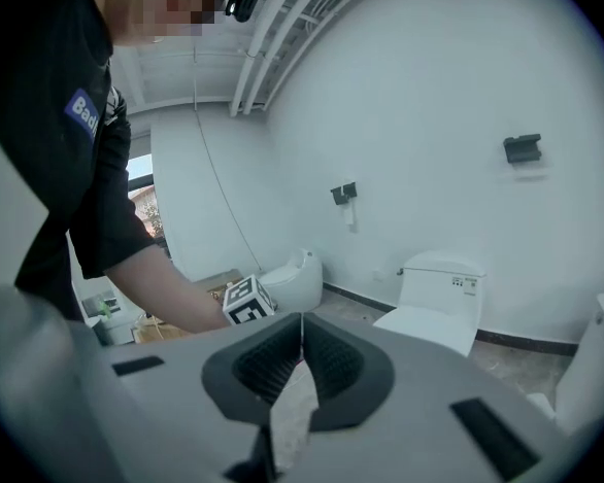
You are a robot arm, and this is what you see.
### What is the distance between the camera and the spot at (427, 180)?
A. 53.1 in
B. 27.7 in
B

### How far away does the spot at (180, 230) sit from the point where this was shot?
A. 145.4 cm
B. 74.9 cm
A

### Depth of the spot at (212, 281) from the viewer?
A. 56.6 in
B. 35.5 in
A

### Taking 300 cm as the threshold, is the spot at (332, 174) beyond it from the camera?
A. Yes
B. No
B

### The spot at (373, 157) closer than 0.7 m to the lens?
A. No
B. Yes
A

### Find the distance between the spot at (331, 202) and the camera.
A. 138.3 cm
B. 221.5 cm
A

